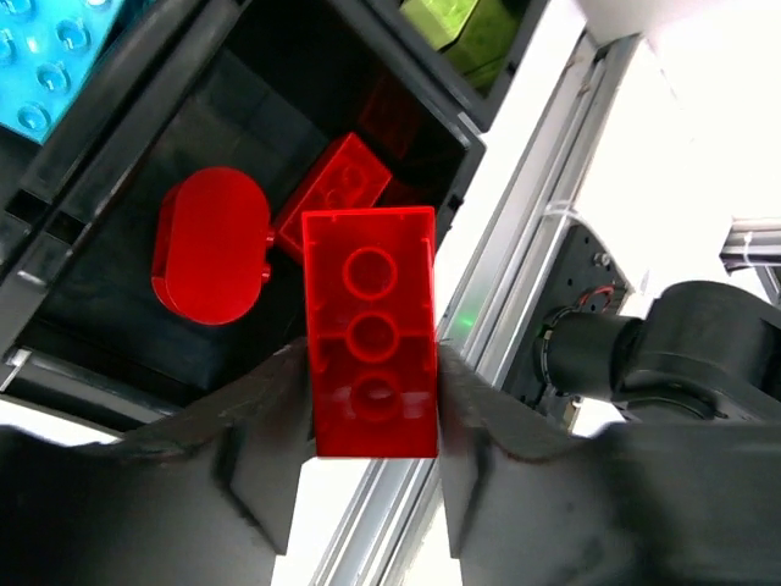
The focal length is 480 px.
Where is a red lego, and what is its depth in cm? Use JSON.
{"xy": [367, 256], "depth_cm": 11.6}
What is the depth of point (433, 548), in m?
0.314
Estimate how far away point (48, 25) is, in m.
0.152
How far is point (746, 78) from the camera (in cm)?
42.3
